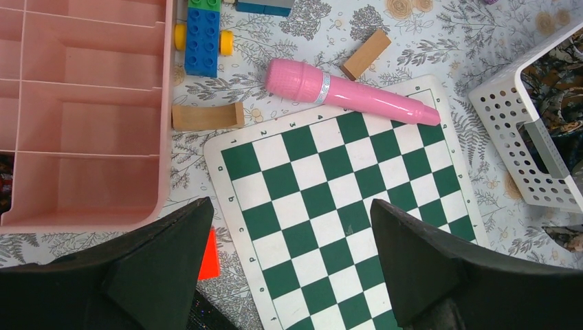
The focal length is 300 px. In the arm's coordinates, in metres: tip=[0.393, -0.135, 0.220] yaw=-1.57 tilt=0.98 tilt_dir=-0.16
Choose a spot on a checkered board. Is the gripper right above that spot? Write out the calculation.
Checkered board: at (302, 168)
Spot straight below the gripper: (249, 199)
Offset right in the picture ≈ 0.065 m
Offset up in the picture ≈ 0.038 m
Picture right, in the arm's axes = (cos(yaw), sin(yaw)) = (cos(-1.57), sin(-1.57)) = (0.001, -1.000)
Picture up, in the arm's axes = (-sin(yaw), cos(yaw)) = (1.000, 0.001)
Move = offset right × picture right + offset up × picture up = 0.065 × (0.001, -1.000) + 0.038 × (1.000, 0.001) = (0.038, -0.065) m
New position = tip + move = (0.393, -0.135) + (0.038, -0.065) = (0.431, -0.200) m
Distance to move = √(0.038² + (-0.065)²) = 0.075 m
Lined up (within 0.02 m)? 0.075 ≥ 0.02, so no
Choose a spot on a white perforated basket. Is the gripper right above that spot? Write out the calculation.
White perforated basket: at (500, 100)
Spot straight below the gripper: (249, 199)
Offset right in the picture ≈ 0.312 m
Offset up in the picture ≈ 0.127 m
Picture right, in the arm's axes = (cos(yaw), sin(yaw)) = (cos(-1.57), sin(-1.57)) = (0.001, -1.000)
Picture up, in the arm's axes = (-sin(yaw), cos(yaw)) = (1.000, 0.001)
Move = offset right × picture right + offset up × picture up = 0.312 × (0.001, -1.000) + 0.127 × (1.000, 0.001) = (0.127, -0.312) m
New position = tip + move = (0.393, -0.135) + (0.127, -0.312) = (0.520, -0.447) m
Distance to move = √(0.127² + (-0.312)²) = 0.337 m
Lined up (within 0.02 m)? 0.337 ≥ 0.02, so no
